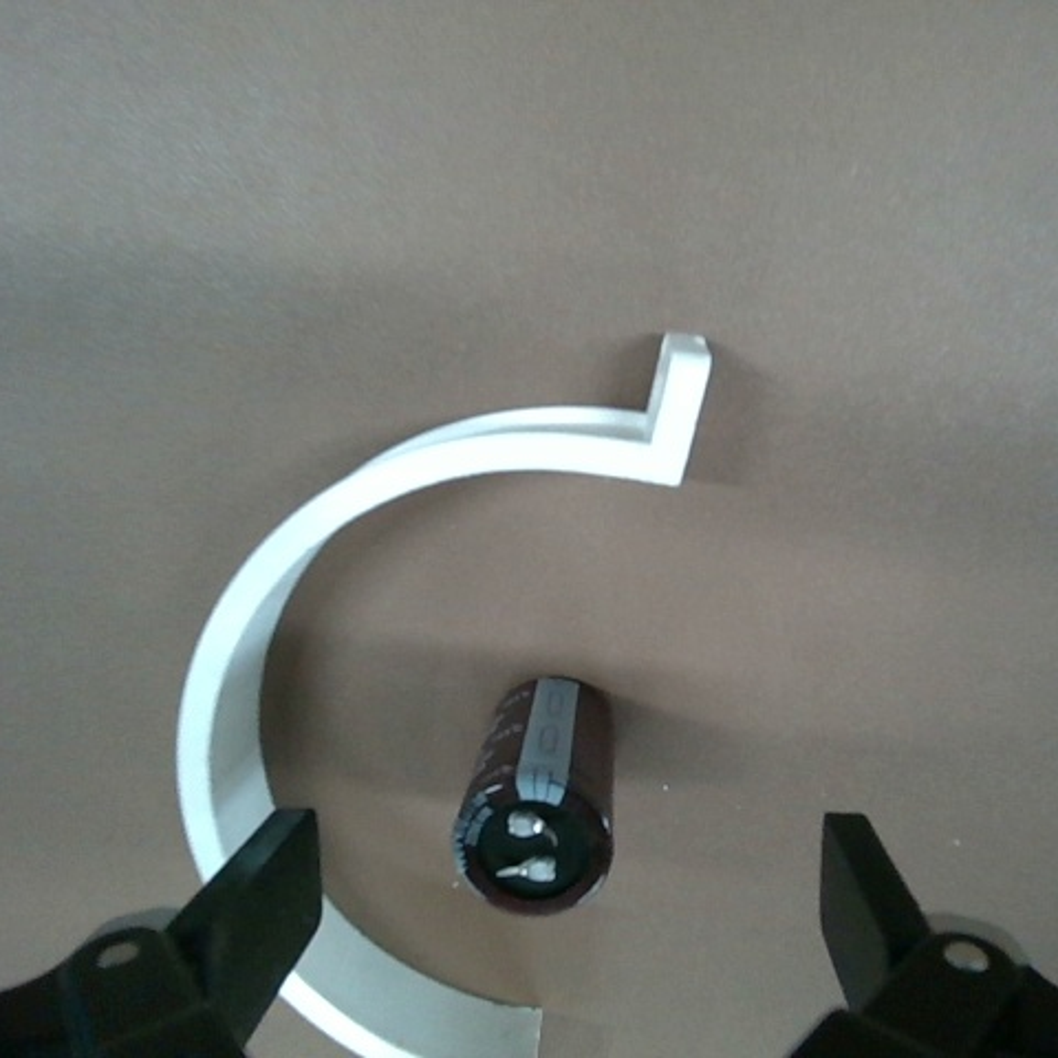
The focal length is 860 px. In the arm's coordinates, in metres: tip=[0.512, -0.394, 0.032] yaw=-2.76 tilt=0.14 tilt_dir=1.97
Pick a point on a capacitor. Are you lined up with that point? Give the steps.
Capacitor: at (532, 838)
Going straight down, the gripper lands at: (570, 861)
Error right in the image: about -0.006 m
Error up in the image: about 0.011 m
Image right, in the arm's axes = (cos(yaw), sin(yaw)) = (cos(-2.76), sin(-2.76)) = (-0.928, -0.372)
Image up, in the arm's axes = (-sin(yaw), cos(yaw)) = (0.372, -0.928)
Move = error right * image right + error up * image up = -0.006 * (-0.928, -0.372) + 0.011 * (0.372, -0.928) = (0.010, -0.008) m
New position = tip + move = (0.512, -0.394) + (0.010, -0.008) = (0.522, -0.402) m
Distance to move = sqrt(0.010^2 + (-0.008)^2) = 0.013 m
Lined up (within 0.02 m)? 0.013 < 0.02, so yes
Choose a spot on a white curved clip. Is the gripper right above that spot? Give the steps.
White curved clip: at (355, 990)
Going straight down, the gripper lands at: (570, 861)
Error right in the image: about -0.053 m
Error up in the image: about -0.050 m
Image right, in the arm's axes = (cos(yaw), sin(yaw)) = (cos(-2.76), sin(-2.76)) = (-0.928, -0.372)
Image up, in the arm's axes = (-sin(yaw), cos(yaw)) = (0.372, -0.928)
Move = error right * image right + error up * image up = -0.053 * (-0.928, -0.372) + (-0.050) * (0.372, -0.928) = (0.031, 0.066) m
New position = tip + move = (0.512, -0.394) + (0.031, 0.066) = (0.543, -0.328) m
Distance to move = sqrt(0.031^2 + 0.066^2) = 0.073 m
Lined up (within 0.02 m)? 0.073 >= 0.02, so no
